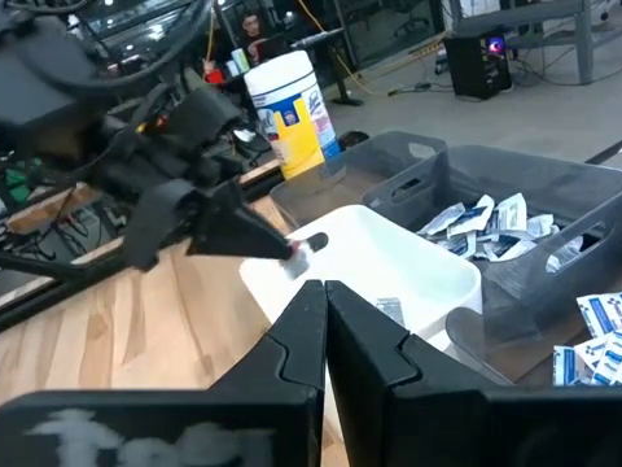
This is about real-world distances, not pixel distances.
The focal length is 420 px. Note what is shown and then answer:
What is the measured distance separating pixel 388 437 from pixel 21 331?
76.9 centimetres

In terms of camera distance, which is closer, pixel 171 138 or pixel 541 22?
pixel 171 138

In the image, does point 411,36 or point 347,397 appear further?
point 411,36

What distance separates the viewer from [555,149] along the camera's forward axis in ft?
7.645

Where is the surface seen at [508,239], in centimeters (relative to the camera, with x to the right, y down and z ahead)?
(16.9, 0.5, 37.0)

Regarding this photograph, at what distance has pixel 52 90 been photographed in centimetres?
23.2

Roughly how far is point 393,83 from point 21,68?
4674mm

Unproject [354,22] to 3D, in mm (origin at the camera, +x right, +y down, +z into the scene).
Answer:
(452, -2210, 4429)

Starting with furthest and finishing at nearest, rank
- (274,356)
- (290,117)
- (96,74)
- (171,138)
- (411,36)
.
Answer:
(411,36)
(290,117)
(171,138)
(96,74)
(274,356)

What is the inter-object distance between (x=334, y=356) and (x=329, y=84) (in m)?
4.791

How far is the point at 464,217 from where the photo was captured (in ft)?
1.364

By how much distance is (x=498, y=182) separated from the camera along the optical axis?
0.426 meters

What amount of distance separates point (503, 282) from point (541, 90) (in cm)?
342.8

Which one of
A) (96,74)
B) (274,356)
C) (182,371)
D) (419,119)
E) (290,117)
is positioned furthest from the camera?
(419,119)

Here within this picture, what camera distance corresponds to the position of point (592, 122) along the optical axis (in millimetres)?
2436

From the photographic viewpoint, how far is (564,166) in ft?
1.171

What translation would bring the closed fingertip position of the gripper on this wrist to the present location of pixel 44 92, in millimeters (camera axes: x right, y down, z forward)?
(-156, -97, 120)

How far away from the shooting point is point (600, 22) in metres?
3.101

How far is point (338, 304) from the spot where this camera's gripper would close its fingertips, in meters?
0.020

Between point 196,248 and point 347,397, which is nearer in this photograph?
point 347,397

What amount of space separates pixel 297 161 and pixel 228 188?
0.378 meters

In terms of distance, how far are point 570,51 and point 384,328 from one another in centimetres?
406.5

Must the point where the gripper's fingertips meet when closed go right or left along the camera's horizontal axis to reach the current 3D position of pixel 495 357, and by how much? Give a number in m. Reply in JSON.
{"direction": "right", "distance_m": 0.126}

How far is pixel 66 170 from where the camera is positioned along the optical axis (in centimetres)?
28.6

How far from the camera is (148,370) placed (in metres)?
0.449

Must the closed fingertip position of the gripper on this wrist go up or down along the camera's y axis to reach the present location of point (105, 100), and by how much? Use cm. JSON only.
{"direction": "up", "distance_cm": 10.0}

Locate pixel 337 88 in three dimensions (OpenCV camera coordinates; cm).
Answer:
(28.5, -157.5, 461.3)
